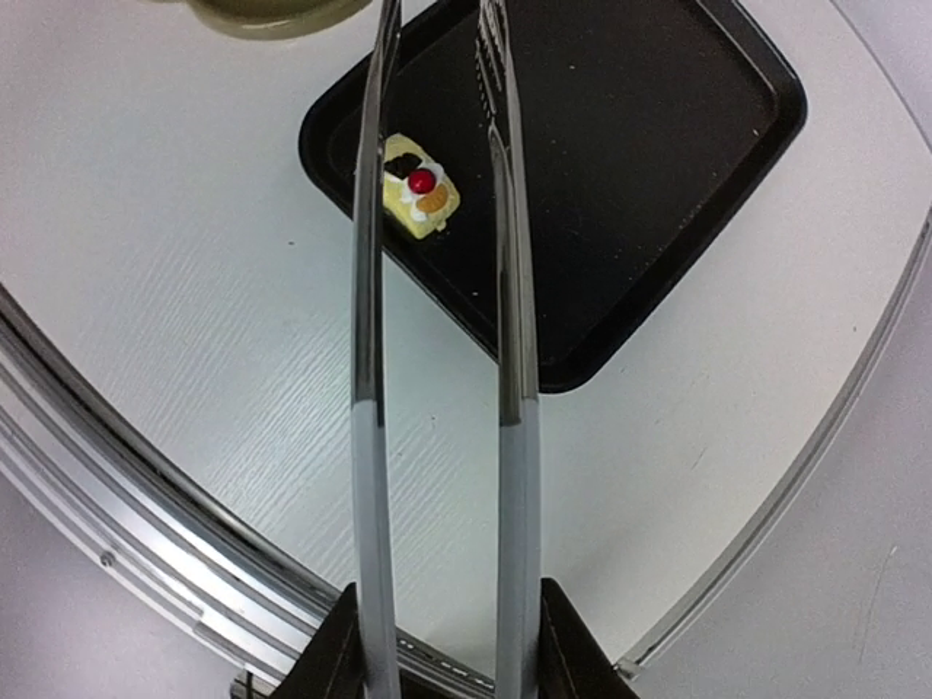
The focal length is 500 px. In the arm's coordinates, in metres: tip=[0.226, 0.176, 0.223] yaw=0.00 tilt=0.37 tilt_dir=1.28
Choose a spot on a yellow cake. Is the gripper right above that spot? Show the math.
Yellow cake: pixel (418, 192)
Where the gripper would land: (413, 395)
Offset right in the picture ≈ 0.004 m
Offset up in the picture ≈ 0.117 m
Picture right, in the arm's axes = (cos(yaw), sin(yaw)) = (cos(0.00), sin(0.00)) = (1.000, 0.000)
Picture up, in the arm's axes = (-sin(yaw), cos(yaw)) = (0.000, 1.000)
Move = offset right × picture right + offset up × picture up = 0.004 × (1.000, 0.000) + 0.117 × (0.000, 1.000) = (0.004, 0.117) m
New position = tip + move = (0.226, 0.176) + (0.004, 0.117) = (0.230, 0.293) m
Length of the move = √(0.004² + 0.117²) = 0.117 m
Lined up (within 0.02 m)? 0.117 ≥ 0.02, so no
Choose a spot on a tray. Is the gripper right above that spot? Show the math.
Tray: pixel (661, 105)
Where the gripper would land: (413, 395)
Offset right in the picture ≈ 0.182 m
Offset up in the picture ≈ 0.204 m
Picture right, in the arm's axes = (cos(yaw), sin(yaw)) = (cos(0.00), sin(0.00)) = (1.000, 0.000)
Picture up, in the arm's axes = (-sin(yaw), cos(yaw)) = (0.000, 1.000)
Move = offset right × picture right + offset up × picture up = 0.182 × (1.000, 0.000) + 0.204 × (0.000, 1.000) = (0.182, 0.204) m
New position = tip + move = (0.226, 0.176) + (0.182, 0.204) = (0.408, 0.380) m
Length of the move = √(0.182² + 0.204²) = 0.273 m
Lined up (within 0.02 m)? 0.273 ≥ 0.02, so no
